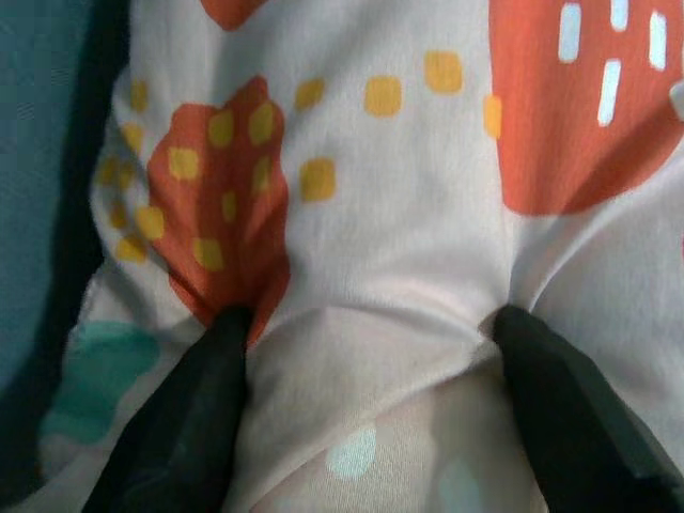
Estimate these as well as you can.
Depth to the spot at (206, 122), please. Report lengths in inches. 3.7in.
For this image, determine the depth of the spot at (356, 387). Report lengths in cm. 7.4cm.
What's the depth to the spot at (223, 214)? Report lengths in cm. 9.5cm.
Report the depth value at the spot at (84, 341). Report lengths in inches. 4.2in.
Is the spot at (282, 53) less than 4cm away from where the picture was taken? No.
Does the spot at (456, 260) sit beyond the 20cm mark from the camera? No.
